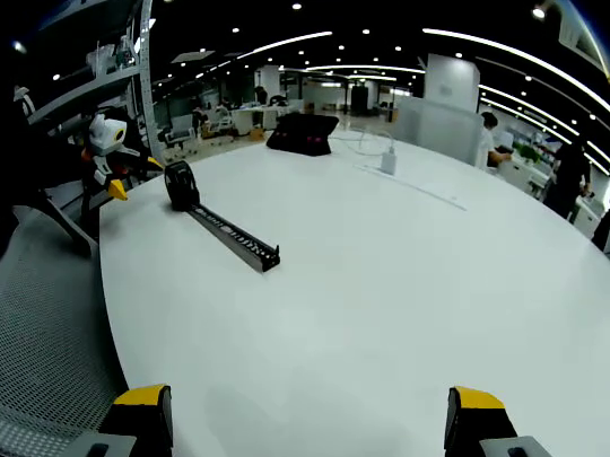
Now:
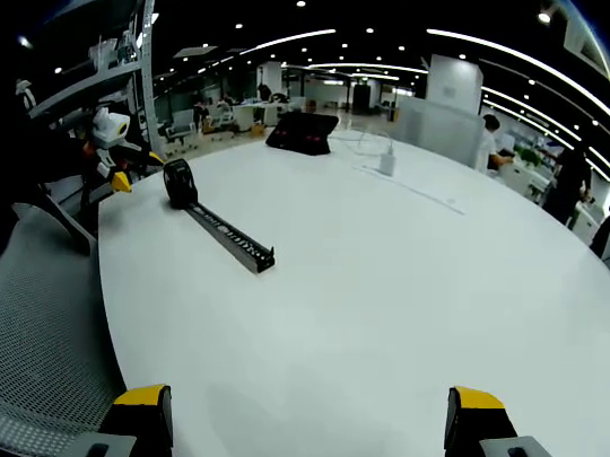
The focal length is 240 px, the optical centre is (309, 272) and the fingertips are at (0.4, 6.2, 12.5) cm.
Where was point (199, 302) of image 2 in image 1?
[203, 303]
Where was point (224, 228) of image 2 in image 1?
[227, 228]
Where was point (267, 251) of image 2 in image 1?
[272, 249]
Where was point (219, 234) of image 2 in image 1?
[223, 234]
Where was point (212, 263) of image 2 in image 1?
[216, 263]
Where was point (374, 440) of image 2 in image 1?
[381, 439]
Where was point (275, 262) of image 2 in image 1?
[280, 261]
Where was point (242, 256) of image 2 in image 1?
[246, 256]
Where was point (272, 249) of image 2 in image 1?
[277, 248]
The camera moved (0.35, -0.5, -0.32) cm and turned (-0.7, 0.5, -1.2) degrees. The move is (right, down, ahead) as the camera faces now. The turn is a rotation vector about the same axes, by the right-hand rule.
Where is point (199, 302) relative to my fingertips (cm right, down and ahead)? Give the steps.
Same point in image 1: (203, 303)
Lens distortion: small
With the camera's turn undone = (203, 303) rotated by (0.7, -0.5, 1.2) degrees = (200, 298)
Parallax in y = 298 − 302 = -4 px, too small to triangulate
Estimated depth ≈ 23.2 cm
Right of the camera ≈ -11.5 cm
Down from the camera ≈ 3.2 cm
Offset = (right, down, depth) − fingertips = (-11.5, 3.2, 23.2) − (0.4, 6.2, 12.5) = (-11.9, -3.0, 10.7) cm
Between the fingers? no
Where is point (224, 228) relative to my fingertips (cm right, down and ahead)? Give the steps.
Same point in image 1: (227, 228)
Lens distortion: small
With the camera's turn undone = (227, 228) rotated by (0.7, -0.5, 1.2) degrees = (225, 223)
Parallax in y = 223 − 228 = -5 px, too small to triangulate
Estimated depth ≈ 31.2 cm
Right of the camera ≈ -11.7 cm
Down from the camera ≈ -6.1 cm
Offset = (right, down, depth) − fingertips = (-11.7, -6.1, 31.2) − (0.4, 6.2, 12.5) = (-12.1, -12.3, 18.7) cm
Between the fingers? no
